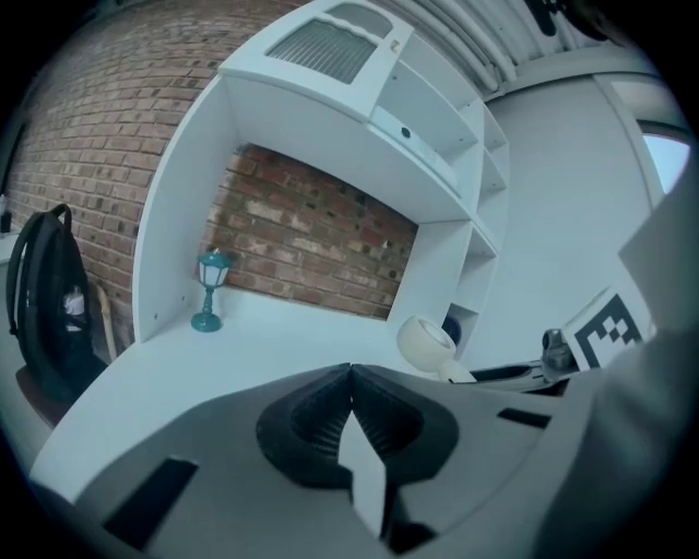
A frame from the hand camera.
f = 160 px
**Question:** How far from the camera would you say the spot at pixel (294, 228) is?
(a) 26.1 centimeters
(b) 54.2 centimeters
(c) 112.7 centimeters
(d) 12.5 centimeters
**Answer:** b

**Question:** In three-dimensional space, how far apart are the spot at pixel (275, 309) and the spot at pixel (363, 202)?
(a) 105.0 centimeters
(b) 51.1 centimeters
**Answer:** b

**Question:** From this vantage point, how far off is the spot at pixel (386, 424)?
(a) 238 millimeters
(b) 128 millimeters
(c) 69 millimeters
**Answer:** c

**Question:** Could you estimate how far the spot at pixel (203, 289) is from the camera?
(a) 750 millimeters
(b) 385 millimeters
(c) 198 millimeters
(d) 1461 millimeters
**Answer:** b

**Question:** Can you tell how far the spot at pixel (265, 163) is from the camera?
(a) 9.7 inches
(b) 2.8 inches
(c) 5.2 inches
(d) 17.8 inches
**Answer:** d

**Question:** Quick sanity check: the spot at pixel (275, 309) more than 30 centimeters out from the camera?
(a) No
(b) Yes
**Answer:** b

